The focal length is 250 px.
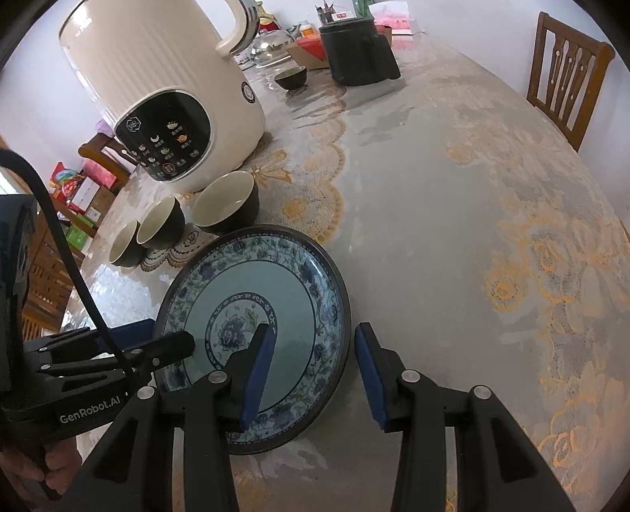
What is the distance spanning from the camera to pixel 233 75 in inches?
7.72

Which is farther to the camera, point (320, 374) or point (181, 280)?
point (181, 280)

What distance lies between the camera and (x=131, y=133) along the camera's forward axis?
0.559ft

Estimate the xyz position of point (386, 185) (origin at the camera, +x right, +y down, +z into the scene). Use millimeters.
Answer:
(54, -54, 179)

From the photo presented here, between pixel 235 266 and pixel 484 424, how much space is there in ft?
0.56

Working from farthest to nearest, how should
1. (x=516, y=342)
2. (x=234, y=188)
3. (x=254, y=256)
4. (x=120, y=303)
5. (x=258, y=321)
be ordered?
1. (x=120, y=303)
2. (x=234, y=188)
3. (x=254, y=256)
4. (x=258, y=321)
5. (x=516, y=342)

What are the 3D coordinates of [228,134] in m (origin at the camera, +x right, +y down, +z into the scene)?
(-0.087, -0.123, 0.218)

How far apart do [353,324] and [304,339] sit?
0.03 metres

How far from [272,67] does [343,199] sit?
2.087ft

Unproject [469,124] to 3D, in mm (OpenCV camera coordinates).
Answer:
(156, -136, 190)

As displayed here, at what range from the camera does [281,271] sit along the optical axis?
0.520 ft

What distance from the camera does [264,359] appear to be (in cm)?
9.3

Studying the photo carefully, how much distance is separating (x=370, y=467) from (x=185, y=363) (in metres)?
0.14

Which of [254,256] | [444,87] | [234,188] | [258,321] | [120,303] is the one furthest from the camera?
[444,87]

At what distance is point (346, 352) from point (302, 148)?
0.676ft

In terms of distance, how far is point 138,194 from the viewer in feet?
1.22

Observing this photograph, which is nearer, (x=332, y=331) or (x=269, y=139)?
(x=332, y=331)

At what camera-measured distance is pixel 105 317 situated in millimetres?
224

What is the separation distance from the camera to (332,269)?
13.5cm

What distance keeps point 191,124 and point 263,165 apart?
0.293 feet

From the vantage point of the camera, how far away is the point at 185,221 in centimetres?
24.5

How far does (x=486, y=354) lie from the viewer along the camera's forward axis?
99mm

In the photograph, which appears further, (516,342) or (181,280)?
(181,280)
